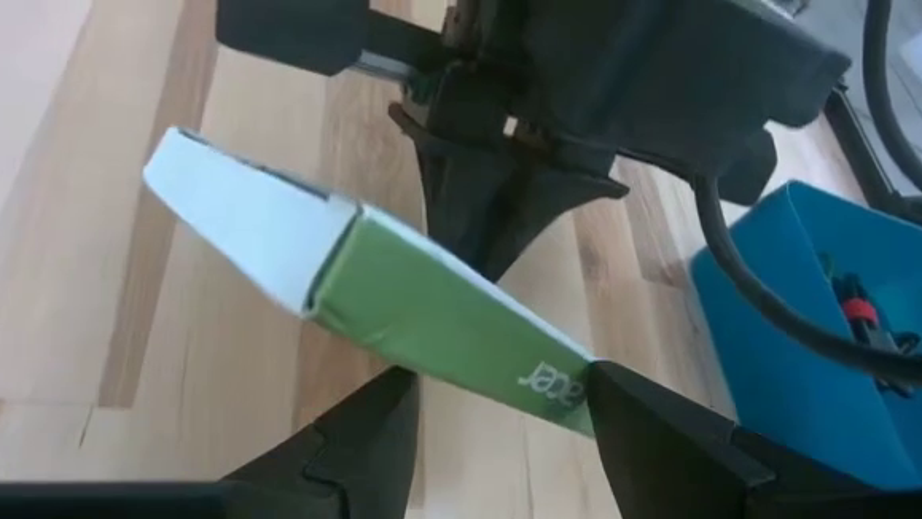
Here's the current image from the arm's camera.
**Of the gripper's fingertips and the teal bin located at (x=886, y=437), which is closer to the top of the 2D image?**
the gripper's fingertips

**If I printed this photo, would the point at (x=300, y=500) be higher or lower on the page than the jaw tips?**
lower

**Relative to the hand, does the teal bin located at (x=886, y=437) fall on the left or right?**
right

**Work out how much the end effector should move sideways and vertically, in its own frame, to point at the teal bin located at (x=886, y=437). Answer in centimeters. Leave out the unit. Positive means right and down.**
(16.5, 7.4)

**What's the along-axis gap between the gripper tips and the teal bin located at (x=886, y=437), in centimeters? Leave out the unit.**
7.9

